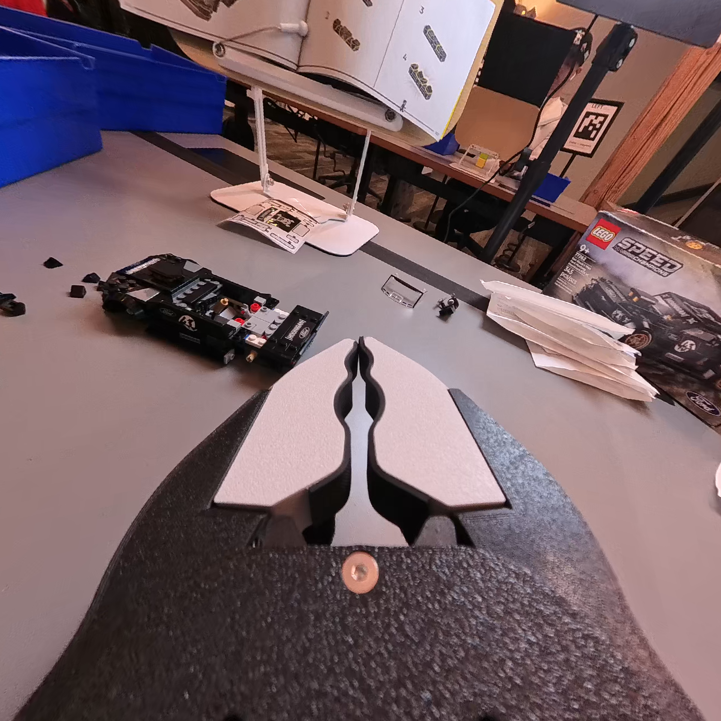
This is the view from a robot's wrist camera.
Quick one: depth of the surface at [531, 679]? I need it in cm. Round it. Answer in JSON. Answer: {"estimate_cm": 4}
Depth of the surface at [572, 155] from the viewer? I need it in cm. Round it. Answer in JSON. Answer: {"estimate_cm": 222}
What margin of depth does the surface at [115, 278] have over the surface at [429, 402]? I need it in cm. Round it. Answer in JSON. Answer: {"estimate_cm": 13}
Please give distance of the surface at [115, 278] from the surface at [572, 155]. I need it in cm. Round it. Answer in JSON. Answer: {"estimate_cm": 301}
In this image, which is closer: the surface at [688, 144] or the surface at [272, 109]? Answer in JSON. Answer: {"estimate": "surface at [688, 144]"}
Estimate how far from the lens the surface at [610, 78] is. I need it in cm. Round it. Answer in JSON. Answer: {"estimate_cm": 324}
